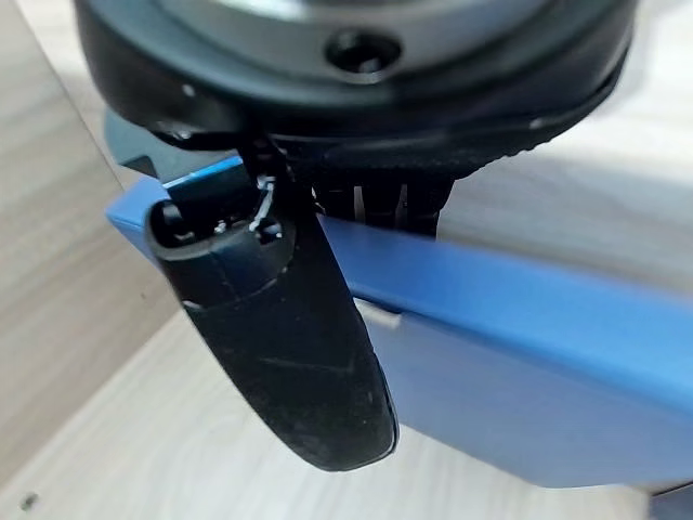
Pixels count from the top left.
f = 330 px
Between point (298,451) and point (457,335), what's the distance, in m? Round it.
I get 0.06 metres.
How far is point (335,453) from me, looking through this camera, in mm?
I'd estimate 100 millimetres.
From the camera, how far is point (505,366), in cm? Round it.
I'd estimate 11 centimetres.
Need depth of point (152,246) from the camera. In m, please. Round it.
That's 0.06 metres.
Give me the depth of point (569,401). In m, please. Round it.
The camera is 0.11 metres from point (569,401).
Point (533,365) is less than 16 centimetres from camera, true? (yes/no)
Yes.
